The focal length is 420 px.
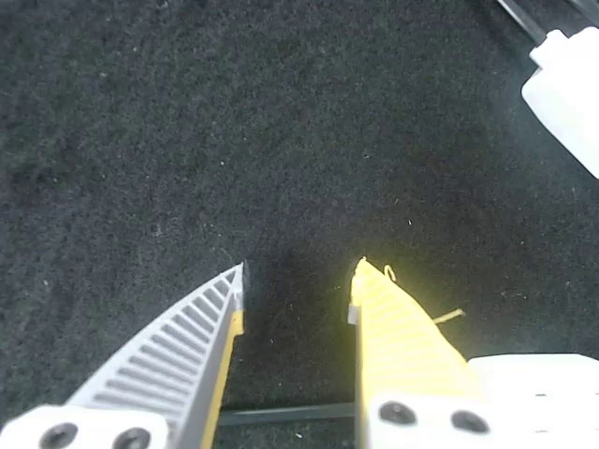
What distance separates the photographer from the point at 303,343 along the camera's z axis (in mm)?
142

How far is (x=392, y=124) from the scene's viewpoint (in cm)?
14.8

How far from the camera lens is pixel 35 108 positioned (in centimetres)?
13.0

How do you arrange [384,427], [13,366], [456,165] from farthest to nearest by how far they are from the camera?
1. [456,165]
2. [13,366]
3. [384,427]

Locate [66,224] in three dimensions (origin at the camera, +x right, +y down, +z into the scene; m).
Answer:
(-0.068, 0.001, 0.131)

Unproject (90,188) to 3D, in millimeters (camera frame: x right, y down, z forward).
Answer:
(-61, -10, 132)

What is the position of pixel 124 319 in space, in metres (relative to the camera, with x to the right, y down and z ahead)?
(-0.051, 0.031, 0.134)

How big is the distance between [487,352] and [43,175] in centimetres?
15.9

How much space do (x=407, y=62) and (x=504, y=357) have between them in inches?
4.30

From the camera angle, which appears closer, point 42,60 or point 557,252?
point 42,60

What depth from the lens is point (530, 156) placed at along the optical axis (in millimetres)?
155

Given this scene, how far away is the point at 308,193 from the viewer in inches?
5.62

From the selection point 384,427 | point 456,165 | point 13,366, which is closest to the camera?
point 384,427

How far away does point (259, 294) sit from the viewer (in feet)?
0.460

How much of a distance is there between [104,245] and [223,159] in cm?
4.6

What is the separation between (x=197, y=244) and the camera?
0.137m

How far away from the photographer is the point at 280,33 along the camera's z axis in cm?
14.2

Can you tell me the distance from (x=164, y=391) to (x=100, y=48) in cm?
10.7

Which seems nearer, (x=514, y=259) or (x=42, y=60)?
(x=42, y=60)

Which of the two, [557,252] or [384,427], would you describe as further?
[557,252]

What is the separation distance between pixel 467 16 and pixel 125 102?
12.1cm

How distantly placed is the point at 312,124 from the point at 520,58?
0.267ft

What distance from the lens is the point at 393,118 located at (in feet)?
0.484
